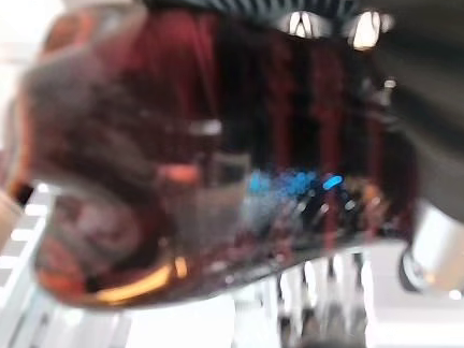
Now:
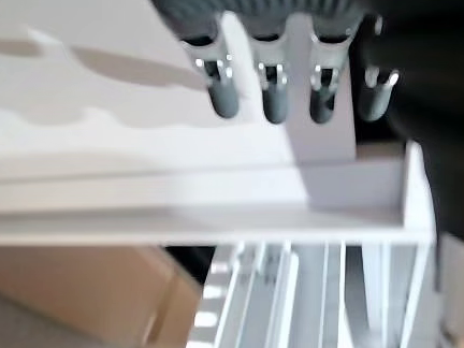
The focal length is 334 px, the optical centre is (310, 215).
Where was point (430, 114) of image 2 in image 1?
on the gripper
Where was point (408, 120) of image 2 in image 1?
on the gripper
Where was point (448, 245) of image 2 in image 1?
on the gripper
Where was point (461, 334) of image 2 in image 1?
on the gripper
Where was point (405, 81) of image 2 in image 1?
on the gripper
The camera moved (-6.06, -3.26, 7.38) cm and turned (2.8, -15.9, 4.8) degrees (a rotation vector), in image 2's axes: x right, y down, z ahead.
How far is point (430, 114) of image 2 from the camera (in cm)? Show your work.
Match in image 1: it moves with the camera, so can't triangulate
Estimated depth ≈ 6.3 cm
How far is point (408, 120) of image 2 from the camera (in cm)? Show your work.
Match in image 1: it moves with the camera, so can't triangulate
Estimated depth ≈ 6.8 cm
